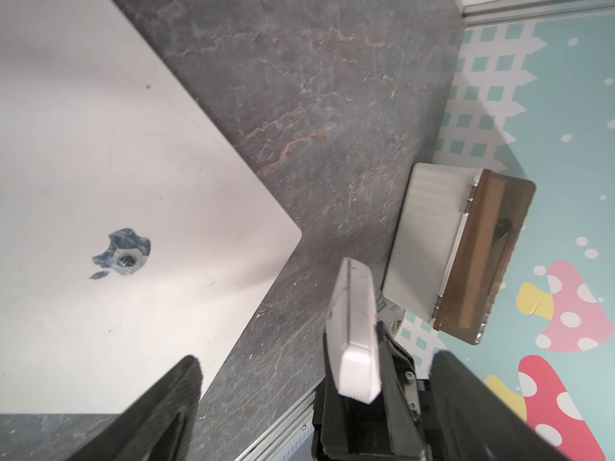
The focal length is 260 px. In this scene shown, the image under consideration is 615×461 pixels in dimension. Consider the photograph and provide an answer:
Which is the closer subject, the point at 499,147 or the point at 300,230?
the point at 300,230

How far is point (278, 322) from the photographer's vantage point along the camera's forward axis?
359 mm

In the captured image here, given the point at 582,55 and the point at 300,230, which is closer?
the point at 300,230

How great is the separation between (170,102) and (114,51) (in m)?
0.036

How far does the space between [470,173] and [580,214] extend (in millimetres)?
268

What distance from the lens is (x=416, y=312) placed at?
0.573 meters

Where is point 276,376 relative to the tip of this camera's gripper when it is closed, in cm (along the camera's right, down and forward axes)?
(-4.8, 15.6, 29.6)

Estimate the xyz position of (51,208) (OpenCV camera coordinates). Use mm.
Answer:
(-145, -12, 151)

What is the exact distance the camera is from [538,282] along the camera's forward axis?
22.72 inches

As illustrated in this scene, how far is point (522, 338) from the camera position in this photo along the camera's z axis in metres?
0.611

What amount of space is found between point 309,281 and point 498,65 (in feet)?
2.125

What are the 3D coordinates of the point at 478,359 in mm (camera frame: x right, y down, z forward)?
(456, 321, 681)

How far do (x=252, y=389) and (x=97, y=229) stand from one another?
283 millimetres

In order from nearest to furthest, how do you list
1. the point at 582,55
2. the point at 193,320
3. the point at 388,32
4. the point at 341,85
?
the point at 193,320, the point at 341,85, the point at 388,32, the point at 582,55

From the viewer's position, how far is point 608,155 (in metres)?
0.481

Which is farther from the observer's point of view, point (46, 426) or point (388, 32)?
point (388, 32)

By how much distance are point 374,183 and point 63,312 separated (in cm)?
41.8

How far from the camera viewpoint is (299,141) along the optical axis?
293mm

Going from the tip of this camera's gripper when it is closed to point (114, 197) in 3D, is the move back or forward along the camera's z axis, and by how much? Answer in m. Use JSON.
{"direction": "forward", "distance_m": 0.075}

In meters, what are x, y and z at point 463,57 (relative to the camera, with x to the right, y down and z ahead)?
(0.390, -0.407, 0.623)

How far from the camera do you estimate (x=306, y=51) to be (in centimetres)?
26.4

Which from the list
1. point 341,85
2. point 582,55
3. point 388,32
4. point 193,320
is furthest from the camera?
point 582,55

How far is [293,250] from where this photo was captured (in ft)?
1.061

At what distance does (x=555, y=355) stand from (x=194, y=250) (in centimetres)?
78.7

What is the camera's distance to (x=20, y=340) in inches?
6.27

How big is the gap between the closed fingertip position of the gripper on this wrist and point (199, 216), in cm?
16.4

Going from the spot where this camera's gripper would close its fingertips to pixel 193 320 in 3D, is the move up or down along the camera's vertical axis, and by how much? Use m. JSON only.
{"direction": "down", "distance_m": 0.031}
